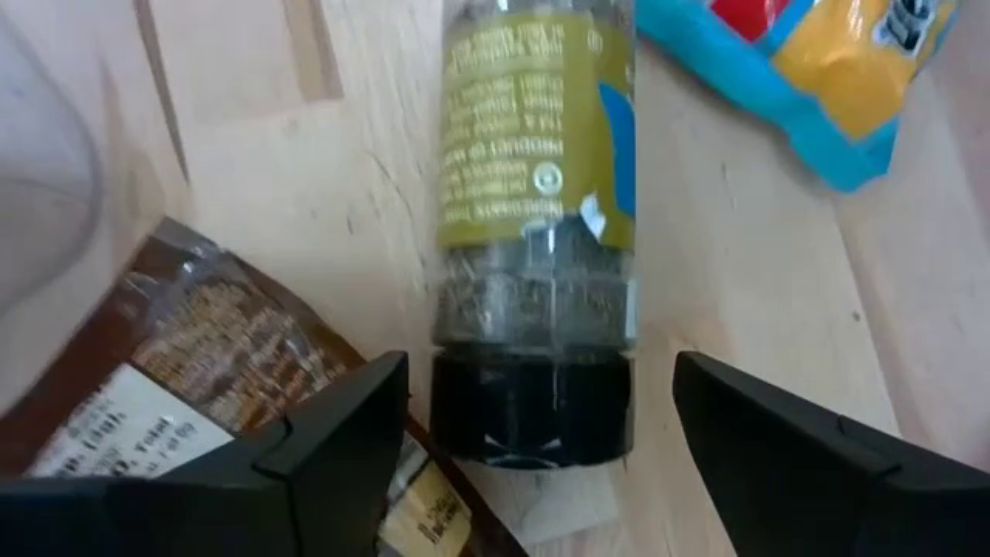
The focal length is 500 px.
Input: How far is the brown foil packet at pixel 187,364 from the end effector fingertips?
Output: 8.0 centimetres
